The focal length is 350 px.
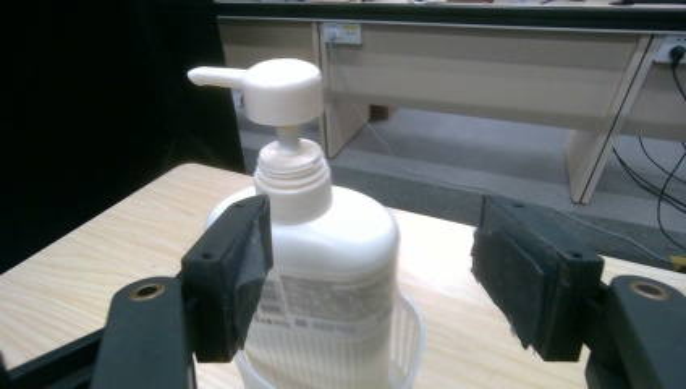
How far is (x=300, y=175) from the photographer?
0.152m

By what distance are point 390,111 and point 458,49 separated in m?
0.993

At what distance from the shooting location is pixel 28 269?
0.410m

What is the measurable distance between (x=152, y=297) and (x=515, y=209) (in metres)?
0.081

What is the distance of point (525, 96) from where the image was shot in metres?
1.351

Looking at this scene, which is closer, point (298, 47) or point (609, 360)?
point (609, 360)

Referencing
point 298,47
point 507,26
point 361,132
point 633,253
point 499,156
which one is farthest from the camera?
point 361,132

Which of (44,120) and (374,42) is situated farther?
(374,42)

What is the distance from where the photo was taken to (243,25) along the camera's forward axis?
1.677 meters

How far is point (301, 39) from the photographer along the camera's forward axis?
159.3 cm

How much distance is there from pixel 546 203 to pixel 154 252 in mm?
1557

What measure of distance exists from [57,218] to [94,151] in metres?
0.261

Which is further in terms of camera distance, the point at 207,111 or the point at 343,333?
the point at 207,111

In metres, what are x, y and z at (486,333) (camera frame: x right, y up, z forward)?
(0.129, -0.124, 0.315)

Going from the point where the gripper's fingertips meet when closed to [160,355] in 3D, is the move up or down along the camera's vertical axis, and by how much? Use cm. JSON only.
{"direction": "down", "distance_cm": 1.7}

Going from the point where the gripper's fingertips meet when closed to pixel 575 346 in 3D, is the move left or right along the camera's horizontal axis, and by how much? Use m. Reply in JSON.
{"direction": "right", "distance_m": 0.038}

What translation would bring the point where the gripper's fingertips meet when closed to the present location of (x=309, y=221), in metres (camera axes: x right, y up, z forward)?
(-0.024, -0.006, 0.049)

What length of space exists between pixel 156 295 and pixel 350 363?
153 millimetres

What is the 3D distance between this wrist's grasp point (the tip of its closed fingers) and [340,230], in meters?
0.050

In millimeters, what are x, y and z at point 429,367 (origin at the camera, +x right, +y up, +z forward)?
(73, -144, 292)

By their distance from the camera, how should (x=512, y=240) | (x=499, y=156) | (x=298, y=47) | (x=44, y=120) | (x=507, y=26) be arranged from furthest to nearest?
1. (x=499, y=156)
2. (x=298, y=47)
3. (x=44, y=120)
4. (x=507, y=26)
5. (x=512, y=240)

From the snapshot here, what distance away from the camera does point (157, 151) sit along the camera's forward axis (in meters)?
1.511

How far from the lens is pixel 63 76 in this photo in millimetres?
1130

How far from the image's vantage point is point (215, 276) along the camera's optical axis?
67mm

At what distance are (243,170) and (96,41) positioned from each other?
0.700 m

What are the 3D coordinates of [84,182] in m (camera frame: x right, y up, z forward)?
(-0.938, 0.045, 1.272)

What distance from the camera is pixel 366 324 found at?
17.8cm
